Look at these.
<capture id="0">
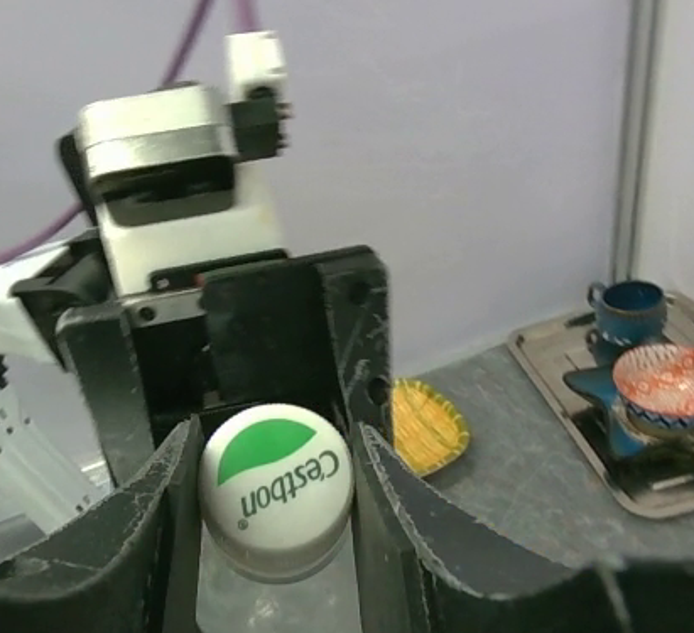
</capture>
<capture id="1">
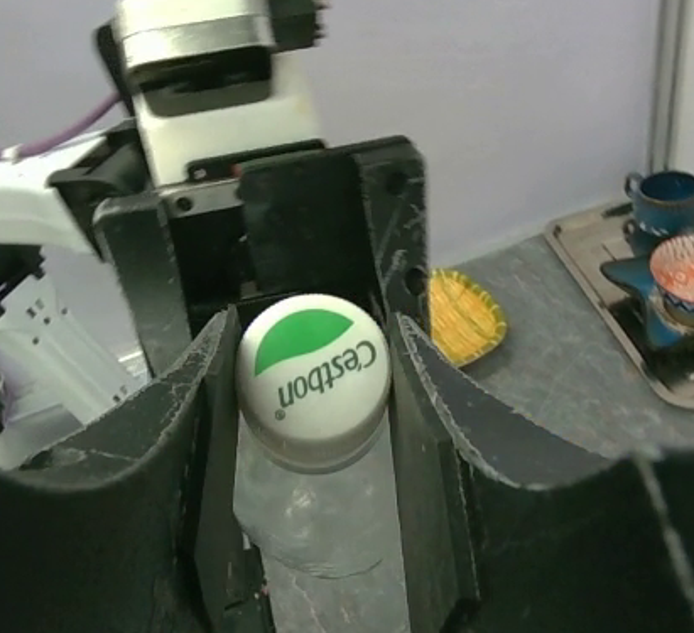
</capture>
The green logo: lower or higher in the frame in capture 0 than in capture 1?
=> lower
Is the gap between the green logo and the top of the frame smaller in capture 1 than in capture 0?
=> yes
